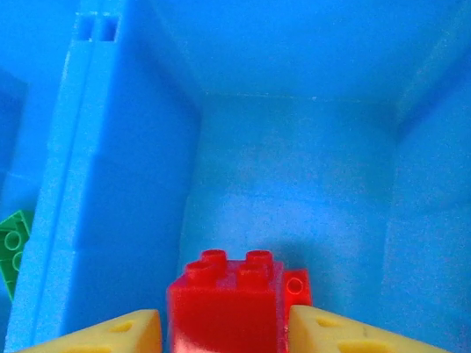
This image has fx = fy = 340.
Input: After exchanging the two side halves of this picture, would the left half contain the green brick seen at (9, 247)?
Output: no
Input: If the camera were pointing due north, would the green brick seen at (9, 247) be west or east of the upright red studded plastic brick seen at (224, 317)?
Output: west
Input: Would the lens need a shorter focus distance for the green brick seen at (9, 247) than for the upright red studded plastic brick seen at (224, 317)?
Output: no
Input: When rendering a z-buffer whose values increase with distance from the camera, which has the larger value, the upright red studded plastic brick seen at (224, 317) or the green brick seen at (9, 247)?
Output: the green brick
